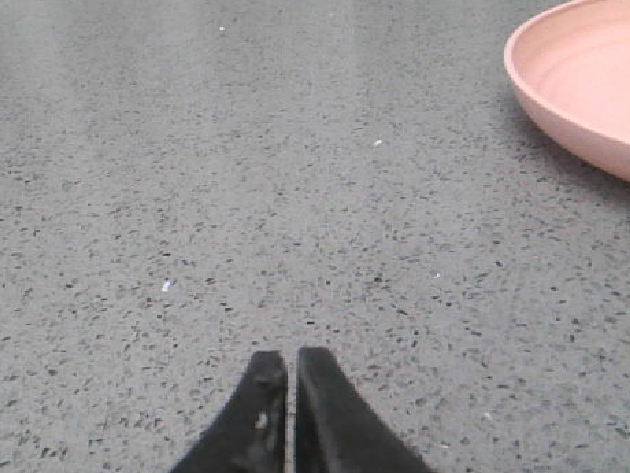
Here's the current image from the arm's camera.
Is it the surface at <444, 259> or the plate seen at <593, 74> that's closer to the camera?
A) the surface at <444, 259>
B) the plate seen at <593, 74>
A) the surface at <444, 259>
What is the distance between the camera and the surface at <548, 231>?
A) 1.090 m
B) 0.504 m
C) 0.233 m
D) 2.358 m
C) 0.233 m
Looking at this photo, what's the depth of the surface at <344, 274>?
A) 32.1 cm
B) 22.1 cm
B) 22.1 cm
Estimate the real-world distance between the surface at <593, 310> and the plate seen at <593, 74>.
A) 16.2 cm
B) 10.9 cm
A) 16.2 cm
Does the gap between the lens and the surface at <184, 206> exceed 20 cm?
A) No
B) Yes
B) Yes
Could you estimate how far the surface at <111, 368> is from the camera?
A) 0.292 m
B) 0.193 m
B) 0.193 m
